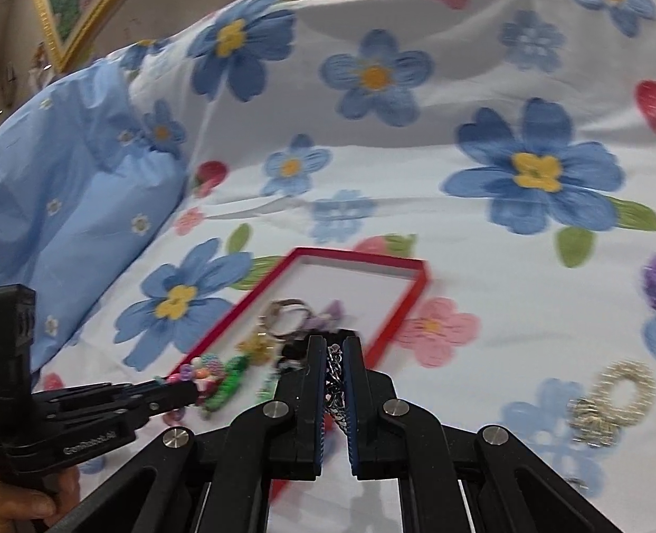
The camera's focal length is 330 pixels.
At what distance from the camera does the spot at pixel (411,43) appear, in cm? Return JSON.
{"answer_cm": 41.6}
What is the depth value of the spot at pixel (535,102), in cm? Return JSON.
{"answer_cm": 38.3}
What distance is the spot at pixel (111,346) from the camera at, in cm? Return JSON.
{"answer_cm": 45.9}
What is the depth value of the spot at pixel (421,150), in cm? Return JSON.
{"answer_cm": 49.5}
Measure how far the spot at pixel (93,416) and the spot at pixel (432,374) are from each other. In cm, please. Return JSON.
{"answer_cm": 25.9}
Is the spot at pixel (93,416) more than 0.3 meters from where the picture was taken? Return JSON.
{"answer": false}
